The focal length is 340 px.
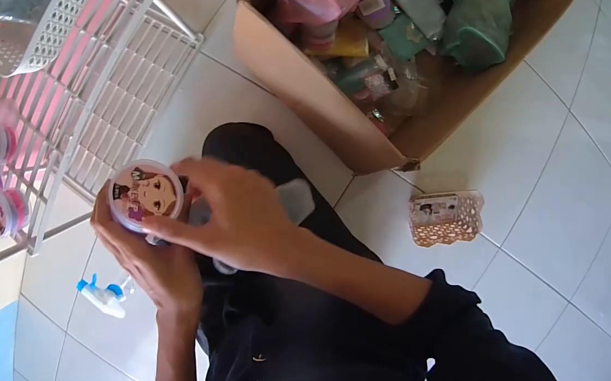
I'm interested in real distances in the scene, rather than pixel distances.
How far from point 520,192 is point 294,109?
558 millimetres

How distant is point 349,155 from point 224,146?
0.659 feet

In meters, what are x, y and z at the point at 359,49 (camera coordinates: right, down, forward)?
(0.092, -0.239, 0.534)

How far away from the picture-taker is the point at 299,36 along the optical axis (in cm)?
52.8

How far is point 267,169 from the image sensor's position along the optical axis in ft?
1.66

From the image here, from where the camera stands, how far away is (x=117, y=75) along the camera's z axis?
567mm

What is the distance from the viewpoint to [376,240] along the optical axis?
657 millimetres

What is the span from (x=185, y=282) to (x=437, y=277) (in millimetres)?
256

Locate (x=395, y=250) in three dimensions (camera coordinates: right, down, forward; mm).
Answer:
(183, 123, 666)

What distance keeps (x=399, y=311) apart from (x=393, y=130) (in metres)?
0.40

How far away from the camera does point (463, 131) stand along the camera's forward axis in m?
0.65

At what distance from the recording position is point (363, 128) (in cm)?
44.4

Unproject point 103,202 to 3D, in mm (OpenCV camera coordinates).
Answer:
(-165, 11, 240)

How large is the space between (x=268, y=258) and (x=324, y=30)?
39.2 cm

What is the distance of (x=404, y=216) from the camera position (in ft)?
2.15

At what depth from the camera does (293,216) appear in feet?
1.12

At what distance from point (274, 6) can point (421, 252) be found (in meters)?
0.55

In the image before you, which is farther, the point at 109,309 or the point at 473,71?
the point at 473,71

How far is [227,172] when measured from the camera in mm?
263
